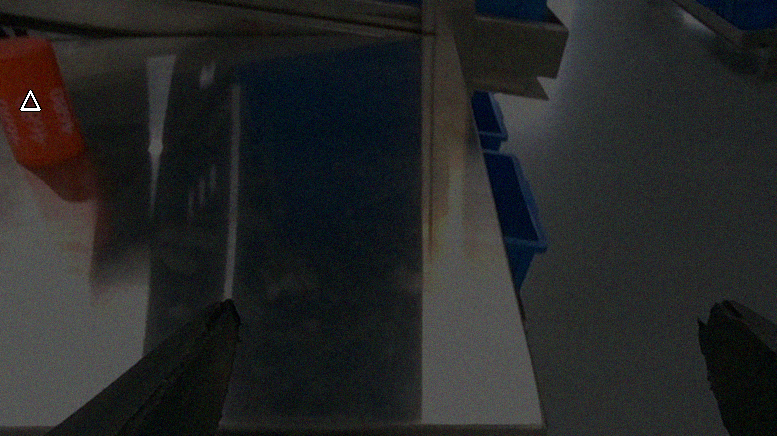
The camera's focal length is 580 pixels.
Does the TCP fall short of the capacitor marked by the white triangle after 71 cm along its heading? No.
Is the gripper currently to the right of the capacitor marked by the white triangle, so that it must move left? Yes.
